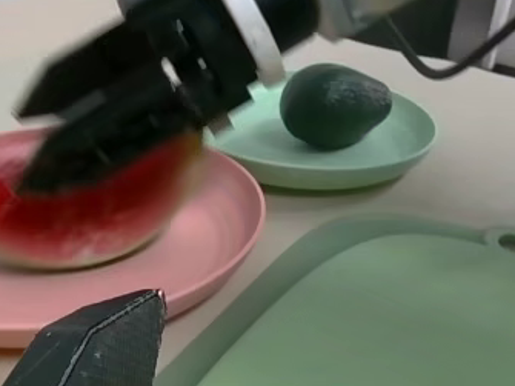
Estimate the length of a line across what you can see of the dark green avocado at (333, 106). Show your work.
True size: about 6.0 cm
Endpoints: (312, 149), (352, 69)
Size in pixels = sqrt((352 - 312)^2 + (149 - 69)^2) = 89 px
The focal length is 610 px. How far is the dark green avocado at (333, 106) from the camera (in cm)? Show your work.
Distance = focal length * true size / size in pixels = 610 * 6.0 / 89 = 41.1 cm
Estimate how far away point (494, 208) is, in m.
0.379
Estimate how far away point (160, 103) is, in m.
0.242
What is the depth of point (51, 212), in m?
0.261
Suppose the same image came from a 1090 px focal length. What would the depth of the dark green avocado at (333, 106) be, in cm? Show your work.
Distance = focal length * true size / size in pixels = 1090 * 6.0 / 89 = 73.5 cm
